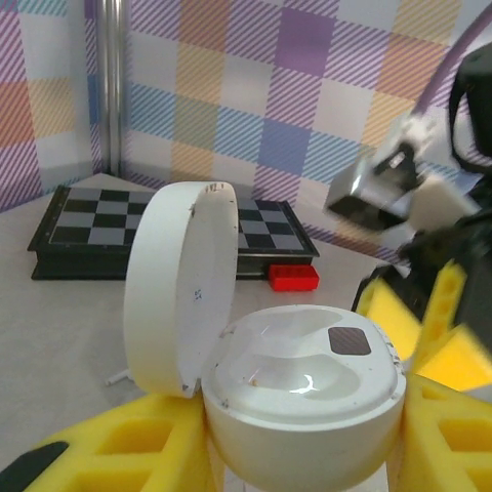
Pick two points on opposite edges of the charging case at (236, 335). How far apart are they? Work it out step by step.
Actual size ≈ 5.6 cm
Edges: (135, 239), (375, 468)
Size in the image = √((375 - 135)² + (468 - 239)²) = 332 px
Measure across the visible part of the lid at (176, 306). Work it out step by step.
Actual size ≈ 3.7 cm
Edges: (167, 394), (191, 183)
Size in the image = √((191 - 167)² + (394 - 183)²) = 212 px
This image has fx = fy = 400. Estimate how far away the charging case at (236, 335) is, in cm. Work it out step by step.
Depth = focal length × actual size / size in the image = 400 × 5.6 / 332 = 6.7 cm
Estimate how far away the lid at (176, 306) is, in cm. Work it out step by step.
Depth = focal length × actual size / size in the image = 400 × 3.7 / 212 = 7.0 cm
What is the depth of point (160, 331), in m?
0.061
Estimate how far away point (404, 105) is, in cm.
65.5
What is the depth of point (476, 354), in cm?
17.9
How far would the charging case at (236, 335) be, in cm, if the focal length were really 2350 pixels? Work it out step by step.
Depth = focal length × actual size / size in the image = 2350 × 5.6 / 332 = 39.6 cm
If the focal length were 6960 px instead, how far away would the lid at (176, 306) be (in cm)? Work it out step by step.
Depth = focal length × actual size / size in the image = 6960 × 3.7 / 212 = 121.5 cm
